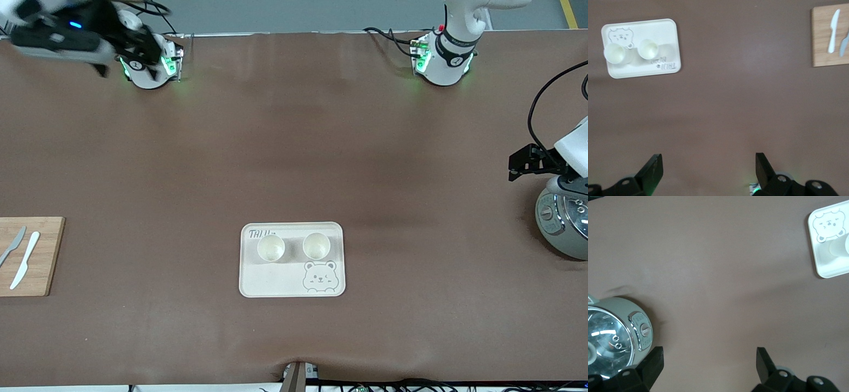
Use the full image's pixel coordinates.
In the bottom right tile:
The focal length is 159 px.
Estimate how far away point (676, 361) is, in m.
0.584
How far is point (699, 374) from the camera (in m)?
0.589
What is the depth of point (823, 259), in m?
0.518
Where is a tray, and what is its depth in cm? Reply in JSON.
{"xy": [826, 265], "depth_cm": 52.0}
